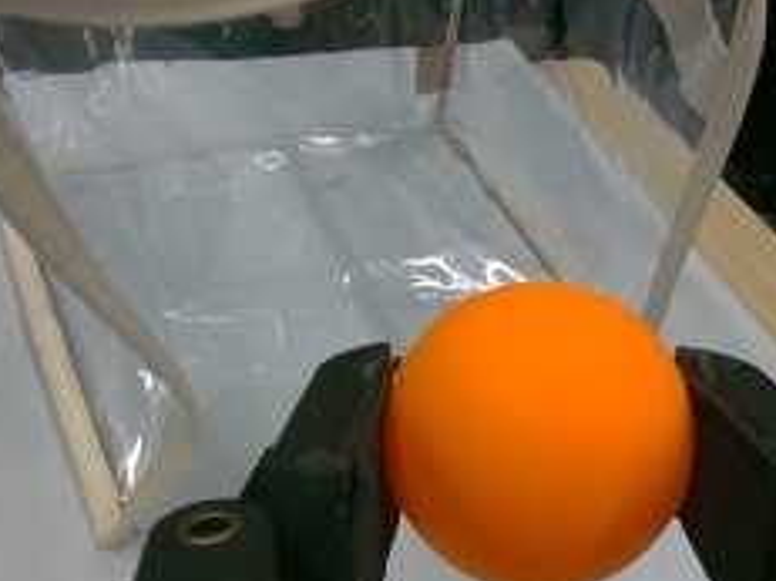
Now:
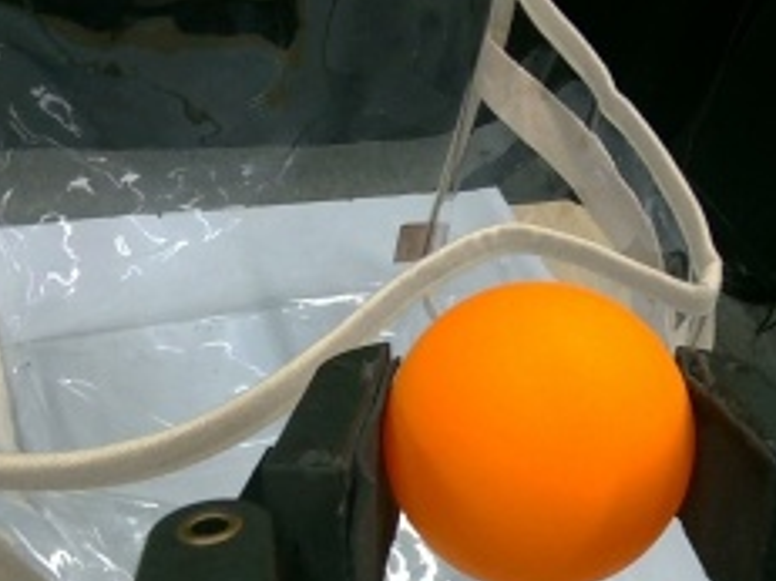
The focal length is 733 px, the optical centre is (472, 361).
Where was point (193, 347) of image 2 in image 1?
[211, 182]
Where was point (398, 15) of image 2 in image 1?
out of view
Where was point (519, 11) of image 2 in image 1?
out of view
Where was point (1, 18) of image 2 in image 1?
out of view
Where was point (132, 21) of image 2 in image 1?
out of view
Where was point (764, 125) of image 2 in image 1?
out of view
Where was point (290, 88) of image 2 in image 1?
out of view
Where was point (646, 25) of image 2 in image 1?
out of view
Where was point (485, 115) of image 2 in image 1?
out of view
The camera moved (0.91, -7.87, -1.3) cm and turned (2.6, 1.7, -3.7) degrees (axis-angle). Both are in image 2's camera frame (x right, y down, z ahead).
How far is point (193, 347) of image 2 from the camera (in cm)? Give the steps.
In image 1: (211, 182)
Lens distortion: small
Corrected for the turn = (211, 182) rotated by (-2.6, -1.7, 3.7) degrees = (200, 198)
Parallax in y = 198 - 347 = -149 px
Pixels from centre = 198 - 361 = -163 px
Depth = (focal length * move down - pixels from centre * move ahead) / parallax = (733 * (-7.87) - (-163) * (-1.3)) / (-149) = (-5768.71 - 211.9) / (-149) = -5980.61 / (-149) = 40.1 cm
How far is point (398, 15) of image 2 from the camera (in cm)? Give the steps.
In image 1: out of view, so can't triangulate
Depth: about 31.3 cm
